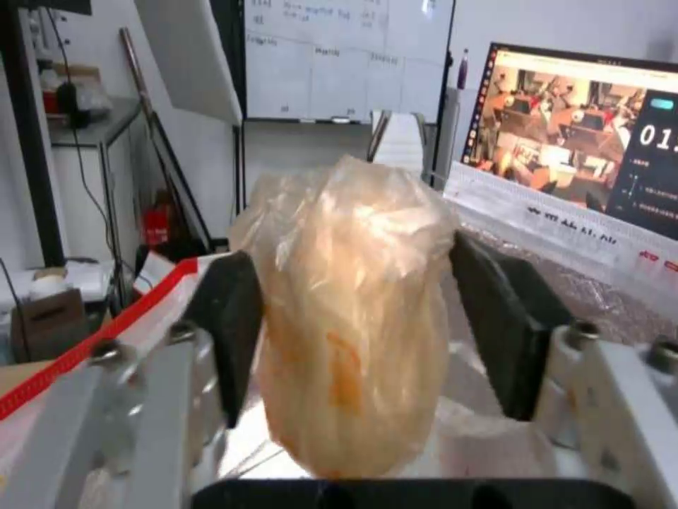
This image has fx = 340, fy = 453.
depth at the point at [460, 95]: 9.8 ft
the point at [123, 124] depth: 6.1 ft
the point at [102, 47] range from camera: 7.5 ft
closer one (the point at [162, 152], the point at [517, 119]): the point at [517, 119]
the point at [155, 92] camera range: 7.9 ft
